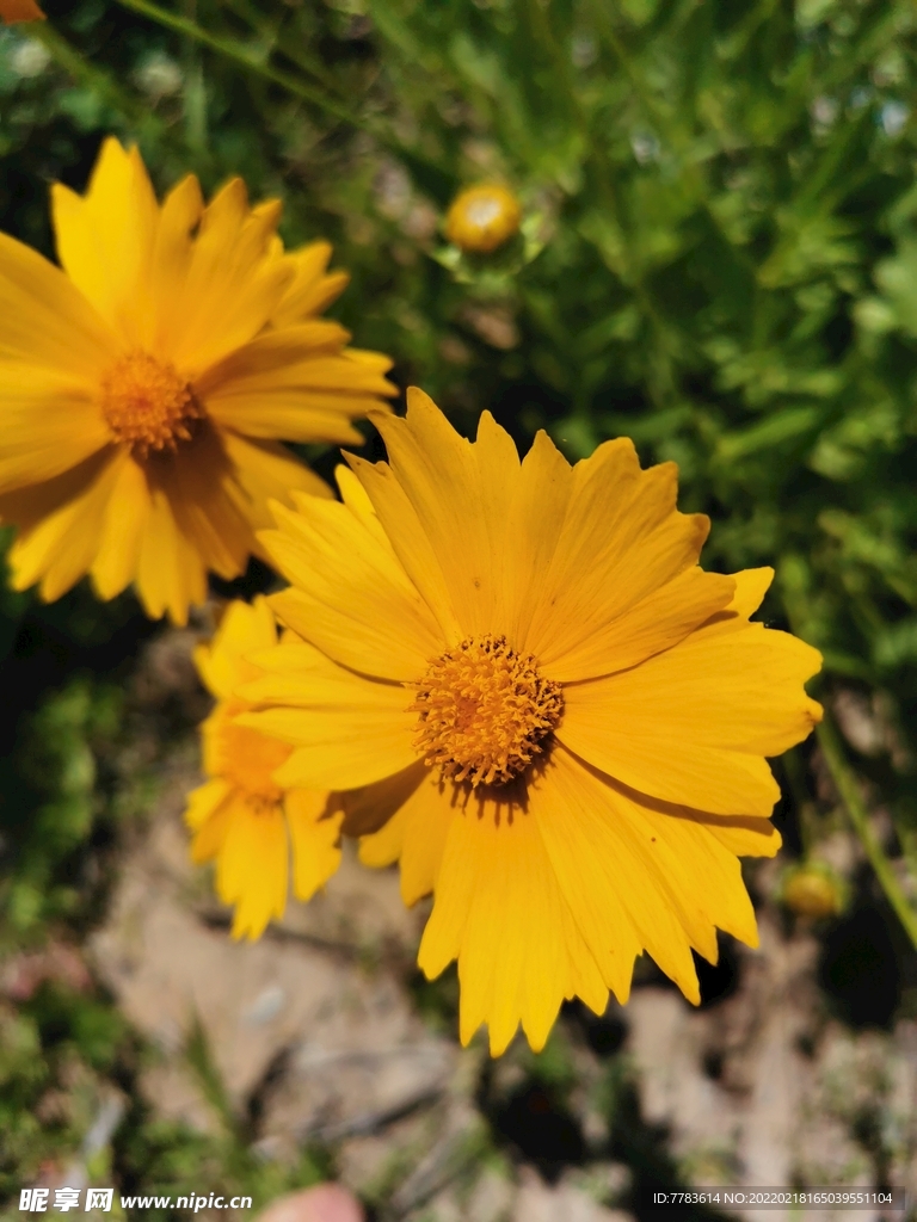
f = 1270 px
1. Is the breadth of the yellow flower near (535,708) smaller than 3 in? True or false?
True
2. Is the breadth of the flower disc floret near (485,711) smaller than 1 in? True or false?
True
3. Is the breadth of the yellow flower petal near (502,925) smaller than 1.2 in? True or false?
True
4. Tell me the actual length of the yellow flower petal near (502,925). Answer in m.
Probably 0.021 m.
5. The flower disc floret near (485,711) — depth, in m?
It's roughly 0.104 m from the lens.
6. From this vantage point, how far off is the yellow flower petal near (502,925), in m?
Maybe 0.106 m.
